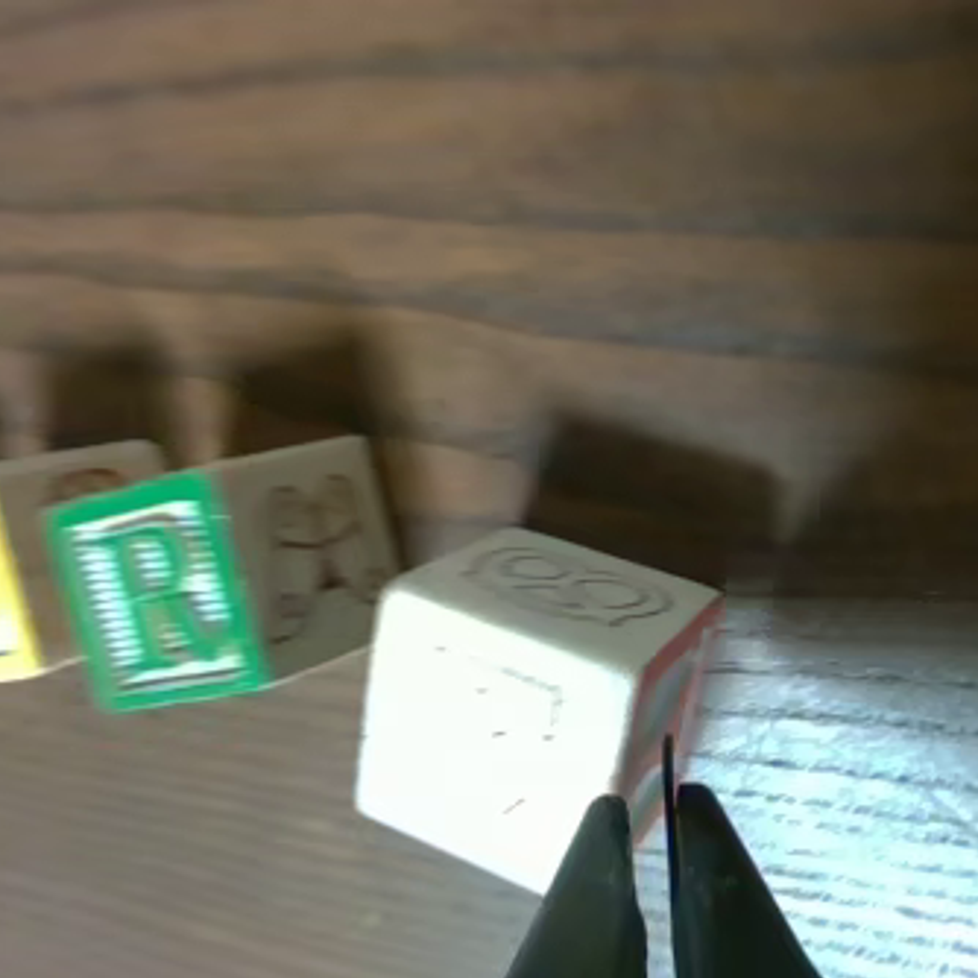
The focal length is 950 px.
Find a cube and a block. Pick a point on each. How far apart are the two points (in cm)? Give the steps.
Cube: pixel (232, 557), depth ≈ 11.1 cm
Block: pixel (546, 639), depth ≈ 9.8 cm
Gap across the image ≈ 3.9 cm
Depth gap = 11.1 - 9.8 = 1.3 cm
Total distance = √(gap across the image² + depth gap²) = √(3.9² + 1.3²) = 4.1 cm
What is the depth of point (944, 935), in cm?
11.8
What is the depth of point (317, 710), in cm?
15.0
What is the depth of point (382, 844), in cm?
15.1
